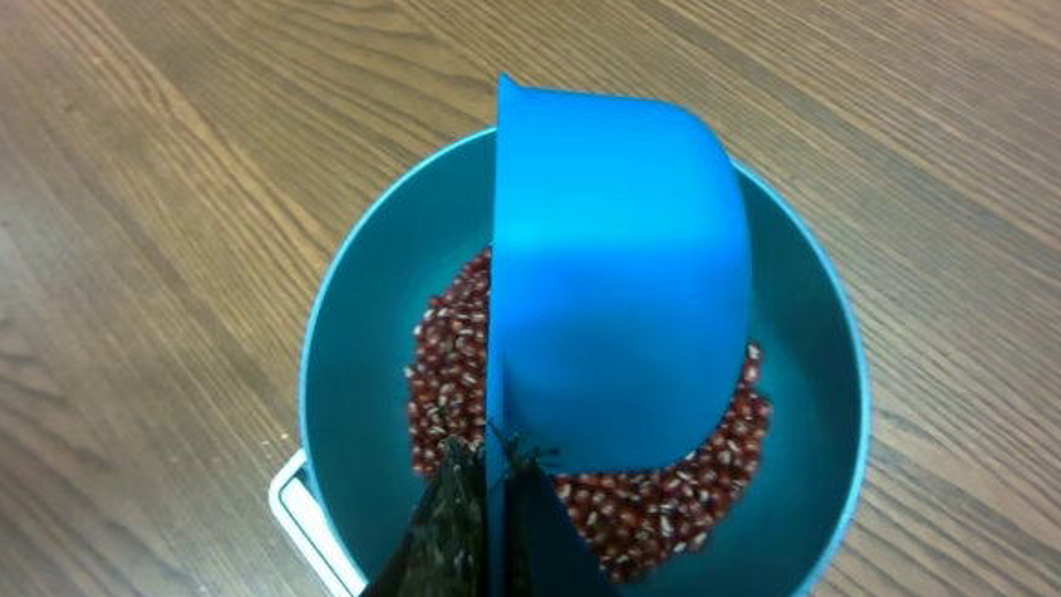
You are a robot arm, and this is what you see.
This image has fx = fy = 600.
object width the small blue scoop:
45 mm
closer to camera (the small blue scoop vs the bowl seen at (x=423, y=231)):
the small blue scoop
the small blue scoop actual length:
69 mm
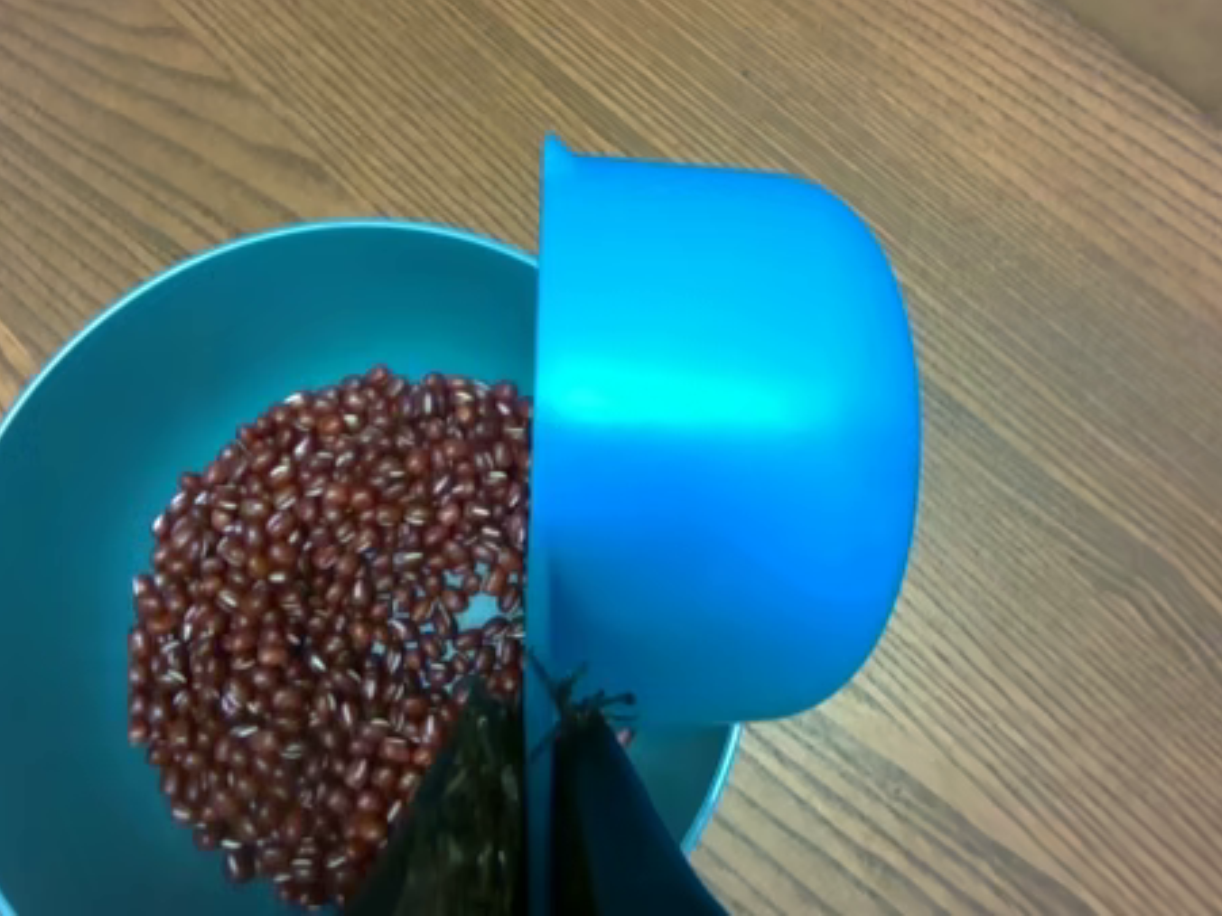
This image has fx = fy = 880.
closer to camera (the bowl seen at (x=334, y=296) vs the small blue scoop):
the small blue scoop
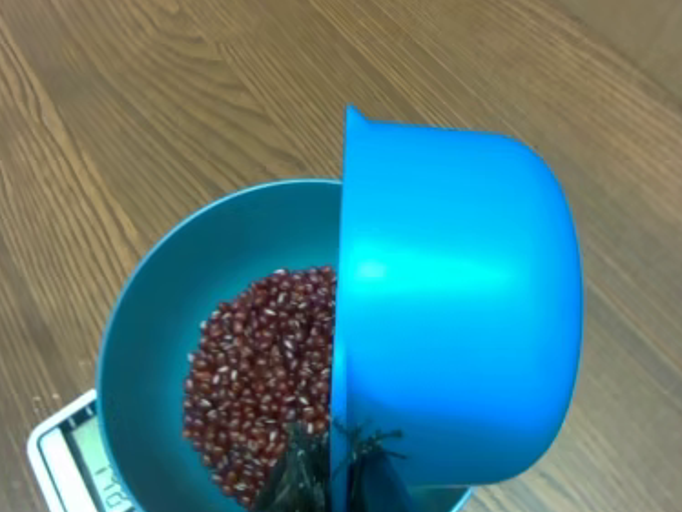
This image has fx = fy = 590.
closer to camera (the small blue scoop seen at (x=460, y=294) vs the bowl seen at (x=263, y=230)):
the small blue scoop
